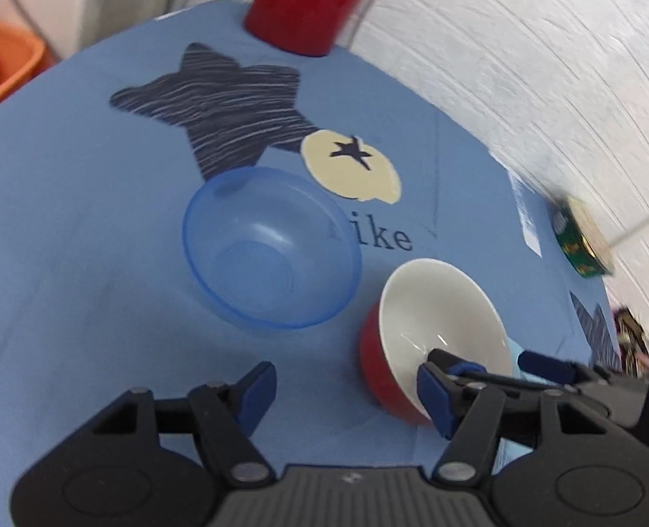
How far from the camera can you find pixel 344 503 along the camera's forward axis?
0.156ft

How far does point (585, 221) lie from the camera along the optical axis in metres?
0.50

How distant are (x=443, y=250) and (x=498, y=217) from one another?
15.5cm

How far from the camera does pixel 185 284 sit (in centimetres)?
19.6

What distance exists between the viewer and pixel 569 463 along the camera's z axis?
0.05 metres

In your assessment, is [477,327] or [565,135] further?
[565,135]

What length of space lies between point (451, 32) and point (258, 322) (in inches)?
19.84

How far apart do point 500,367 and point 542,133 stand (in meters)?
0.48

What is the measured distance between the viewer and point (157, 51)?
11.51 inches

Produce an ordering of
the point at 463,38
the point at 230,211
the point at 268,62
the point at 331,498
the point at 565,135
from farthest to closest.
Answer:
the point at 565,135, the point at 463,38, the point at 268,62, the point at 230,211, the point at 331,498

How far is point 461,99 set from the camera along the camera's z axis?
49.7 cm

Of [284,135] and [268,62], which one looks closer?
[284,135]

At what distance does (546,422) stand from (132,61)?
40.1cm

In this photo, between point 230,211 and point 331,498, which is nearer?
point 331,498

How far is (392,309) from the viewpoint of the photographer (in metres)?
0.23

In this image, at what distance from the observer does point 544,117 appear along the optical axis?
463 millimetres

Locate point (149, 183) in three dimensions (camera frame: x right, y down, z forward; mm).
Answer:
(-121, -55, 217)

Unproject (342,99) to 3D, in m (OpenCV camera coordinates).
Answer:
(0.018, -0.195, 0.387)

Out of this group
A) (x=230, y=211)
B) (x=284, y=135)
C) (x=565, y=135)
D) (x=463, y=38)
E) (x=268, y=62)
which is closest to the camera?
(x=230, y=211)

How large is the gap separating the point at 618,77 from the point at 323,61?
468 millimetres

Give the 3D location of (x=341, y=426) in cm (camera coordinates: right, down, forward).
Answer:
(0.9, 9.6, 19.3)

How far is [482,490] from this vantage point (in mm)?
48

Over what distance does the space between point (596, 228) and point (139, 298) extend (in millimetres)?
715
